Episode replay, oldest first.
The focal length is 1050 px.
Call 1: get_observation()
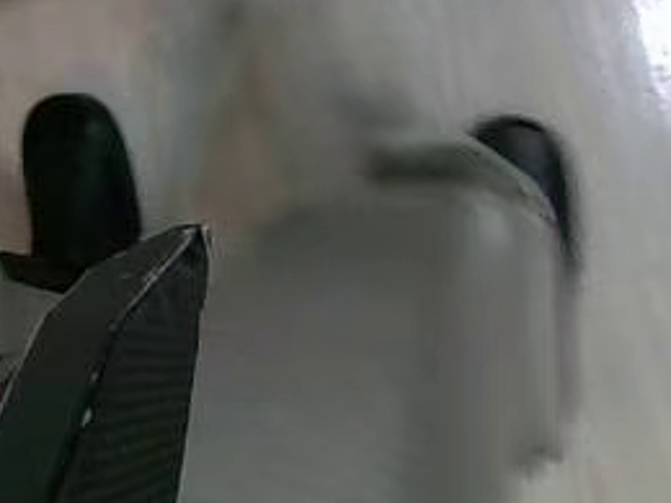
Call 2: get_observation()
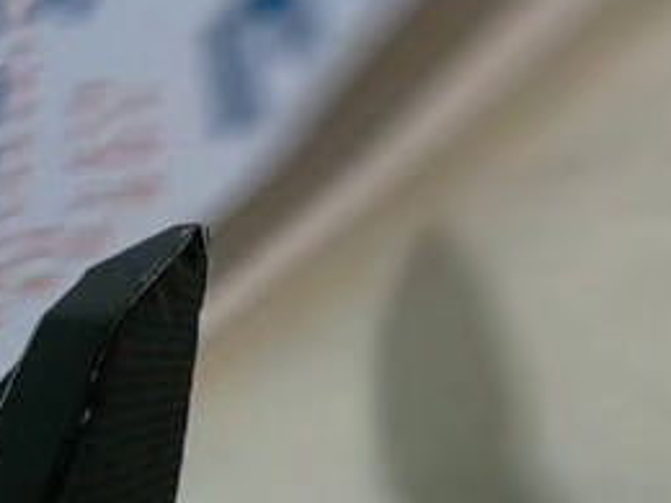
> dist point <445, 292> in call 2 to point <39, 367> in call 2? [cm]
6.7
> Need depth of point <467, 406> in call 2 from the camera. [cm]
13.4
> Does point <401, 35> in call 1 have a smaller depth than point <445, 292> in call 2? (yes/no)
No
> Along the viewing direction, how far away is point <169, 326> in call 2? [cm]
10.1
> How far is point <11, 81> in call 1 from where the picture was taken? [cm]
66.9
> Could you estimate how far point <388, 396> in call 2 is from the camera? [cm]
14.3
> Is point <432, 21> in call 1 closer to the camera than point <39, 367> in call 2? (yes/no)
No
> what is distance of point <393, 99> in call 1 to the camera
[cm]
60.1
